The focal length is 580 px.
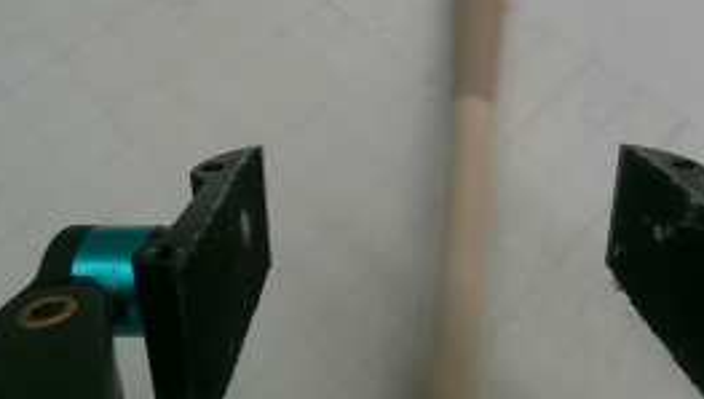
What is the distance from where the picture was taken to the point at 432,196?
0.192 meters

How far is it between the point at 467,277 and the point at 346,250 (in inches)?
1.53

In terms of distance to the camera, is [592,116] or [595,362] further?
[592,116]

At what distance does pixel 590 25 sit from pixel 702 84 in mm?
46

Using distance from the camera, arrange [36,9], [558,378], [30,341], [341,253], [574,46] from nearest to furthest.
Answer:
[30,341]
[558,378]
[341,253]
[574,46]
[36,9]

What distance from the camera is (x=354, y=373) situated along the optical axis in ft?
0.560

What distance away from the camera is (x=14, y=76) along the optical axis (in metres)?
0.240

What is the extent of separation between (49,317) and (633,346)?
0.499ft

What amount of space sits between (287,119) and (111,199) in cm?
6.8

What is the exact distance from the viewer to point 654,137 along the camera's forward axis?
19.2 centimetres

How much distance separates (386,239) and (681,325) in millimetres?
115

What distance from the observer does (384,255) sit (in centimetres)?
18.5

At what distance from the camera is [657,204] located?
8.0 centimetres

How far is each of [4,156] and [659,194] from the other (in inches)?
8.85

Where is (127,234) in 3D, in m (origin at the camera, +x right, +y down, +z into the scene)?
(-0.029, 0.004, 0.078)

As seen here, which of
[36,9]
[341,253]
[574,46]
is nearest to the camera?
[341,253]

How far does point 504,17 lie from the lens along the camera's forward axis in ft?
0.732

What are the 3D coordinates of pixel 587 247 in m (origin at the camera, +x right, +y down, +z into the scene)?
(0.073, 0.015, 0.178)

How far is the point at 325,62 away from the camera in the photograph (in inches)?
8.80

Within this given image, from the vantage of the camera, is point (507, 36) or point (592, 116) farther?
point (507, 36)

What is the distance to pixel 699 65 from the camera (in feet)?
0.664

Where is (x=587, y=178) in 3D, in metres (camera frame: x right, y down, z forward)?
(0.078, -0.007, 0.188)

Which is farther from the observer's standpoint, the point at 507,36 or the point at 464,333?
the point at 507,36
